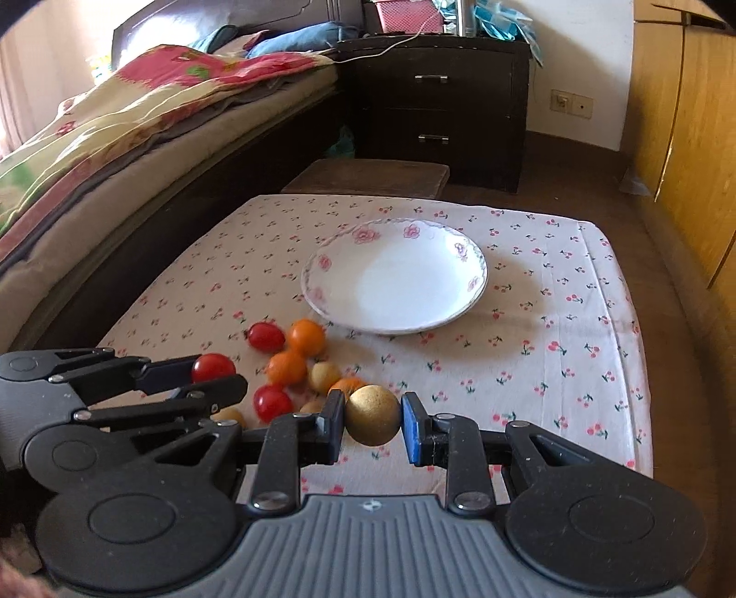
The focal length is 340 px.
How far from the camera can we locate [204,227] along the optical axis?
52.8 cm

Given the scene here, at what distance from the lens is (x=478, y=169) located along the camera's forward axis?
3.105ft

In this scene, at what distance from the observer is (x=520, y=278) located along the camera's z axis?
34.6 cm

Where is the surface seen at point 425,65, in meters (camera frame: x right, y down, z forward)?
(0.153, -0.708, 0.752)

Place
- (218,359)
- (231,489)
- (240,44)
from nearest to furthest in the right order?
(231,489), (218,359), (240,44)

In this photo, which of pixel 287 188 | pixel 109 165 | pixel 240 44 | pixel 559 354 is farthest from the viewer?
pixel 240 44

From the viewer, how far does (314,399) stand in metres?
0.272

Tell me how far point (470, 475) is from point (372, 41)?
1.053m

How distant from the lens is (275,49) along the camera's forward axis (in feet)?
2.683

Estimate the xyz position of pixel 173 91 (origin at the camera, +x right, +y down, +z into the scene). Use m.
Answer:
(-0.405, -0.468, 0.500)

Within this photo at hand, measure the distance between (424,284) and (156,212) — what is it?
1.369ft

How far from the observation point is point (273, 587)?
3.6cm

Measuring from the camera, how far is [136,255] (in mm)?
403

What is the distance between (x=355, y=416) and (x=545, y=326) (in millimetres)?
242

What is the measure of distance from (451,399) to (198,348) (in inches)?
9.84

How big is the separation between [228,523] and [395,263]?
13.54 inches

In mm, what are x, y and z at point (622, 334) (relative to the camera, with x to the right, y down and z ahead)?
(246, 14, 269)

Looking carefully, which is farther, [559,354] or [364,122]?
[364,122]

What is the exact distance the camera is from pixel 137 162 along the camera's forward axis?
14.91 inches

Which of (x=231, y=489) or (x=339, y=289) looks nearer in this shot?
(x=231, y=489)

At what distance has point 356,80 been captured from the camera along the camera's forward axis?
33.28 inches

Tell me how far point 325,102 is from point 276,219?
0.554m

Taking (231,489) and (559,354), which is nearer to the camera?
(231,489)
